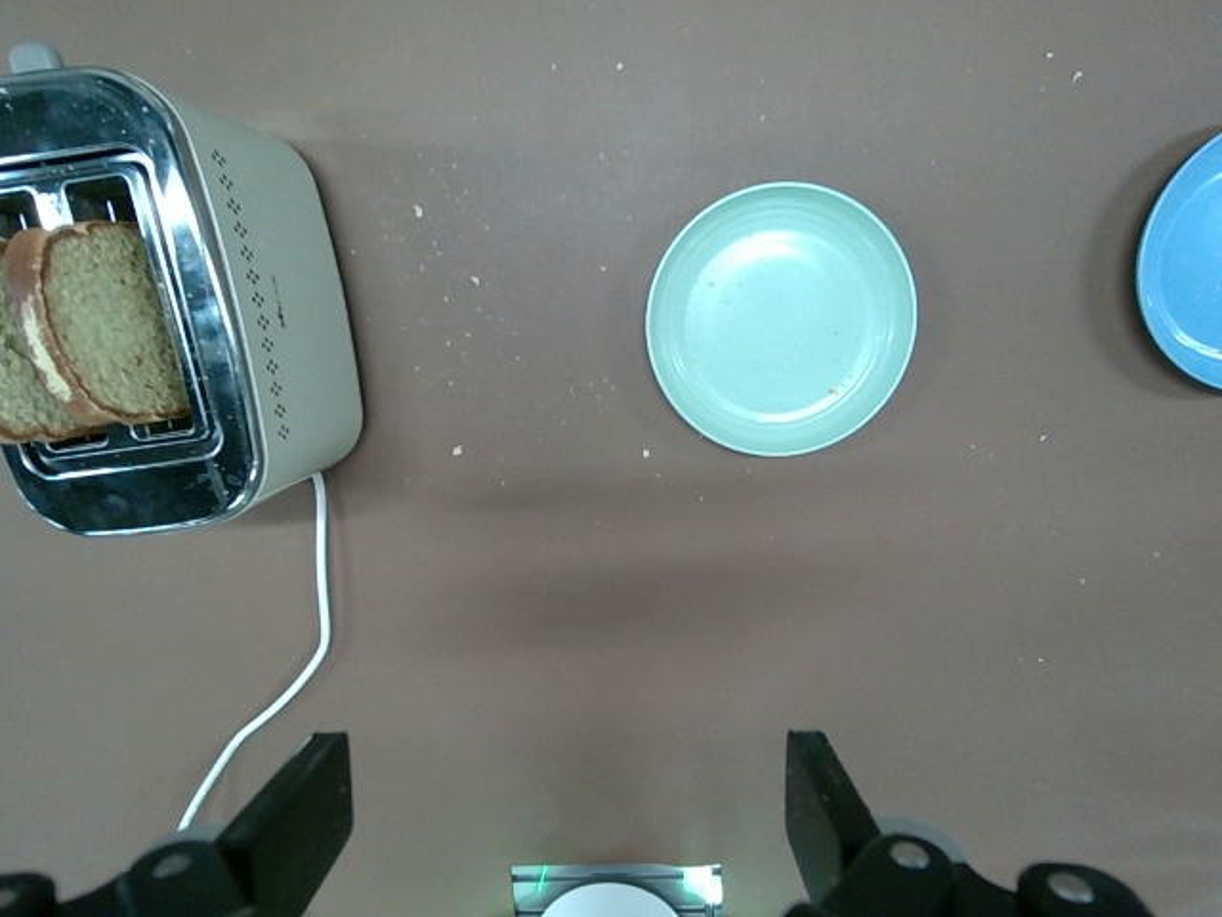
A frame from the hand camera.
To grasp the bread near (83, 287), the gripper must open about 7.4 centimetres.
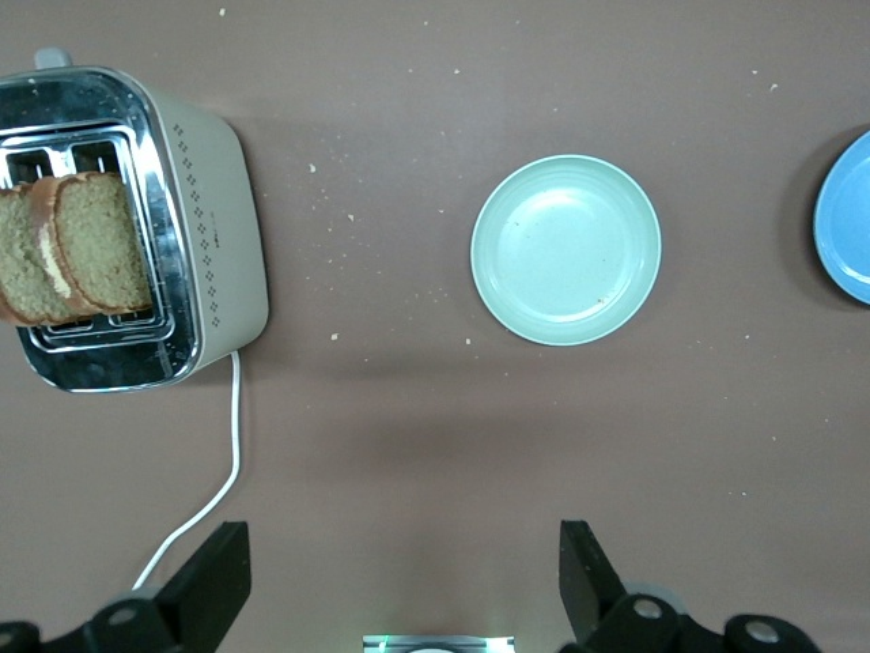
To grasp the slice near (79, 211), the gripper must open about 7.4 centimetres.
